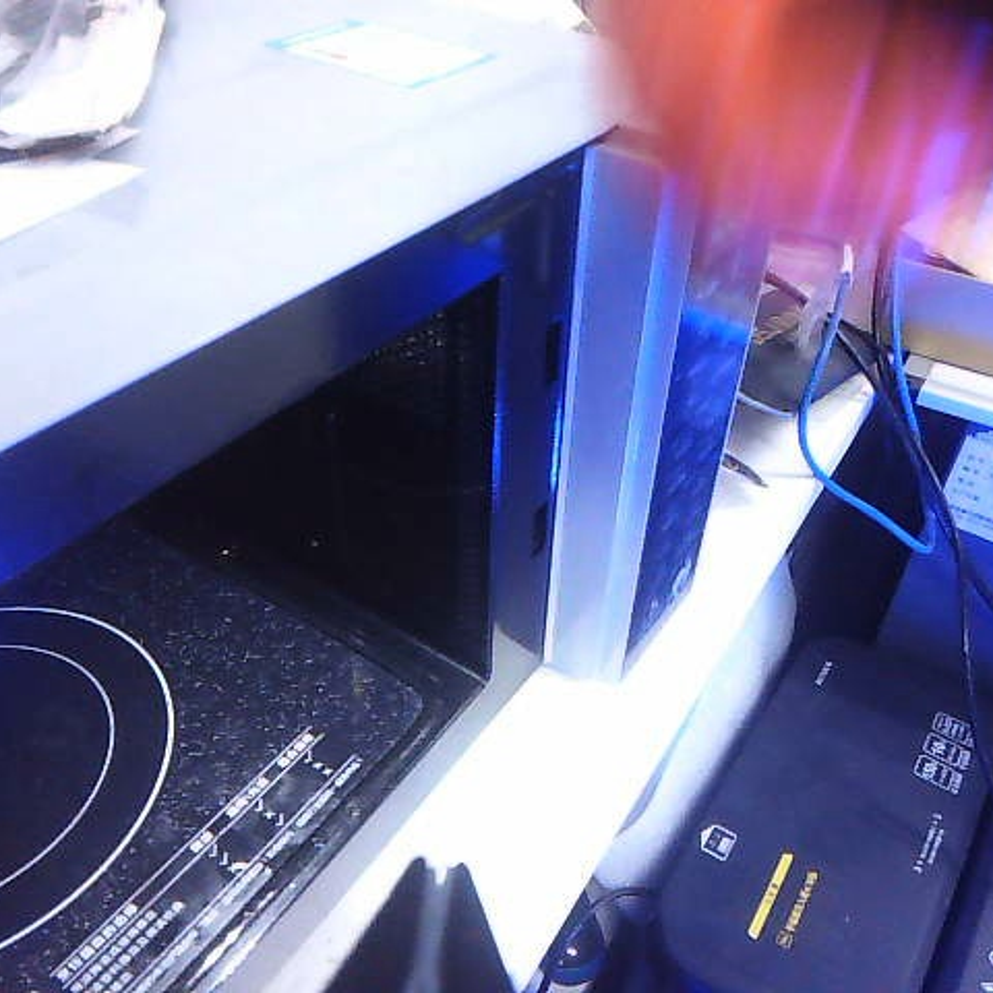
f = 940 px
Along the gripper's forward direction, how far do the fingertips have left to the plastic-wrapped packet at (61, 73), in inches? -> 8.2 in
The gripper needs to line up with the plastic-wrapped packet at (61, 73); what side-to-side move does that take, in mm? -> 117 mm left
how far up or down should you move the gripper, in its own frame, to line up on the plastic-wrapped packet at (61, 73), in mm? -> 57 mm up
